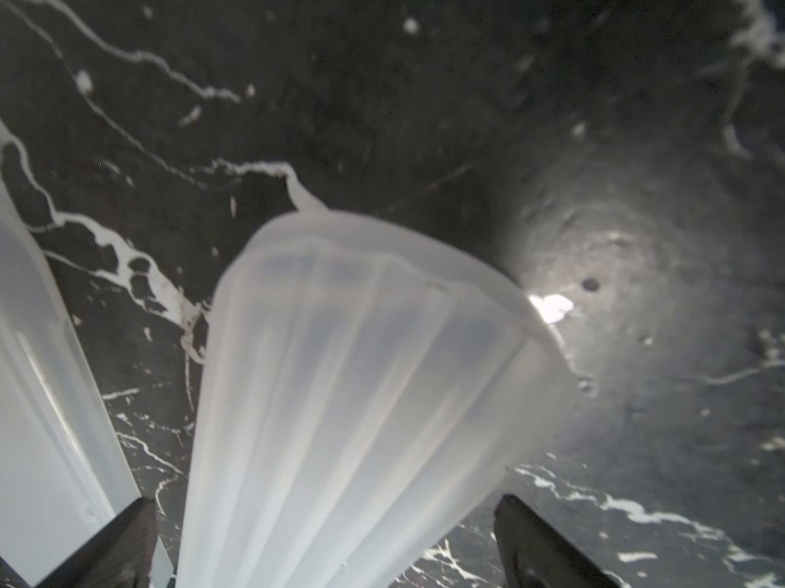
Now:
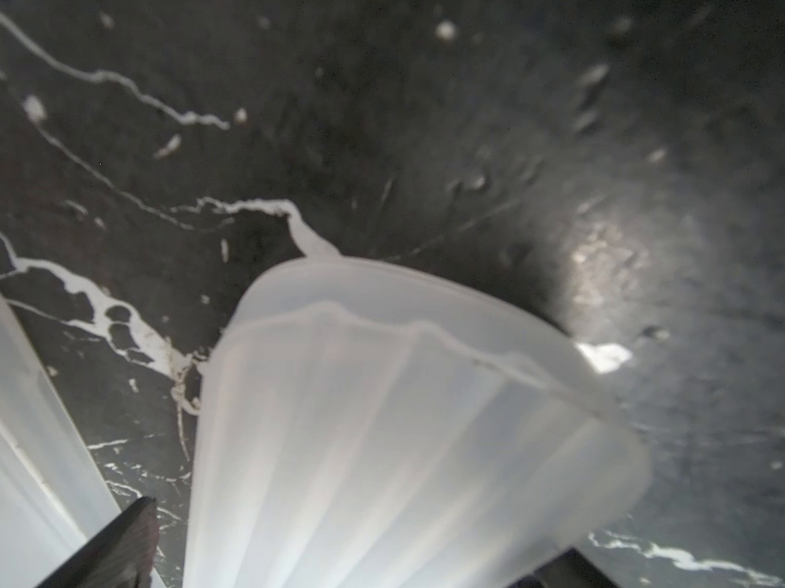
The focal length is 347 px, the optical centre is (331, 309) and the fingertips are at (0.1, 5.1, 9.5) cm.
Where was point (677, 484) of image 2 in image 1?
[622, 432]
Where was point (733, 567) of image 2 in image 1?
[680, 520]
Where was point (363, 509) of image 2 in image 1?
[345, 435]
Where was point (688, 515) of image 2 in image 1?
[635, 464]
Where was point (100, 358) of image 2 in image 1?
[120, 307]
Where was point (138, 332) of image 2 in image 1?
[155, 282]
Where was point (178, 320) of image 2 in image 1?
[190, 271]
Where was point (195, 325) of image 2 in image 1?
[204, 276]
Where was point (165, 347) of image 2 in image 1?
[178, 297]
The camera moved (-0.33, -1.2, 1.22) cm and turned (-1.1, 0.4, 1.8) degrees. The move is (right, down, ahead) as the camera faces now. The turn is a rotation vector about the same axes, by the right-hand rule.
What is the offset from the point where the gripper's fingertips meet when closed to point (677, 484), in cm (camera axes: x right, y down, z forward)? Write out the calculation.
Match in image 1: (622, 432)
Lens distortion: small
Without the rotation = (622, 432) rotated by (1.1, -0.4, -1.8) degrees = (620, 415)
Disparity in y = 415 - 484 = -69 px
Pixels from centre = 415 - 309 = 106 px
Depth = (focal length * move down - pixels from centre * move ahead) / disparity = (347 * (-1.2) - 106 * 1.22) / (-69) = (-416.4 - 129.32) / (-69) = -545.72 / (-69) = 7.9 cm
Right of the camera ~ 7.9 cm
Down from the camera ~ 3.7 cm
From the fingertips = (right, down, depth) - fingertips = (7.9, 3.7, 7.9) - (0.1, 5.1, 9.5) = (7.8, -1.4, -1.6) cm
Between the fingers? no
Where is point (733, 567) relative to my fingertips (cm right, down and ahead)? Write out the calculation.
Match in image 1: (680, 520)
Lens distortion: small
Without the rotation = (680, 520) rotated by (1.1, -0.4, -1.8) degrees = (678, 499)
Disparity in y = 499 - 567 = -68 px
Pixels from centre = 499 - 309 = 190 px
Depth = (focal length * move down - pixels from centre * move ahead) / disparity = (347 * (-1.2) - 190 * 1.22) / (-68) = (-416.4 - 231.8) / (-68) = -648.2 / (-68) = 9.5 cm
Right of the camera ~ 11.1 cm
Down from the camera ~ 6.6 cm
From the fingertips = (right, down, depth) - fingertips = (11.1, 6.6, 9.5) - (0.1, 5.1, 9.5) = (11.0, 1.5, 0.0) cm
Between the fingers? no
